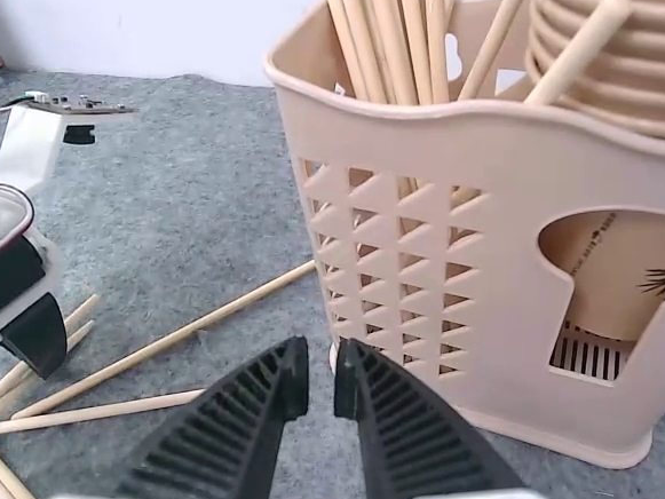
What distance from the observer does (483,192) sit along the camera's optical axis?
14.2cm

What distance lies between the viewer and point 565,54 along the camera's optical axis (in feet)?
0.358

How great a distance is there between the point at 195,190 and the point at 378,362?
292mm

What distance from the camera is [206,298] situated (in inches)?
11.92

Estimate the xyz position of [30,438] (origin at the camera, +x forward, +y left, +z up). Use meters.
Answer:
(0.250, 0.143, -0.090)

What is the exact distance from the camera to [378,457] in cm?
8.9

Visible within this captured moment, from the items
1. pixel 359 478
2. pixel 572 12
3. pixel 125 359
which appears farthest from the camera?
pixel 125 359

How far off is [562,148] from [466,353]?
0.108 m

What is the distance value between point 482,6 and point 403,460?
154mm

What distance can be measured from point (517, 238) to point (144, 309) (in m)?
0.226

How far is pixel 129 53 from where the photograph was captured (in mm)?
515

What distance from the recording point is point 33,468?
9.40 inches

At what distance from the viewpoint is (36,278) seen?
22.0cm

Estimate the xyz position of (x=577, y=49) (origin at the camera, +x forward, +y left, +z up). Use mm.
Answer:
(106, -51, 42)

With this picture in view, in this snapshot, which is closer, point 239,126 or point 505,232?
point 505,232

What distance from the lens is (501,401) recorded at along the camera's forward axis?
0.729 feet

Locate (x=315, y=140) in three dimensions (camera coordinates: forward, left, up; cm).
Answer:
(15.3, 0.5, 3.2)

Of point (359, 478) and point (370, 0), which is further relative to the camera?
point (359, 478)

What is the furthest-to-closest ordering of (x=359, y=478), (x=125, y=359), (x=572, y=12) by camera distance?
(x=125, y=359), (x=359, y=478), (x=572, y=12)

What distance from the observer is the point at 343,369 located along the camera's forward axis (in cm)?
12.0

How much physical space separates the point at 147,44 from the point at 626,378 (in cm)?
49.1

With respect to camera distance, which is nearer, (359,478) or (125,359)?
(359,478)

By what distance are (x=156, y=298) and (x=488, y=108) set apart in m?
0.241
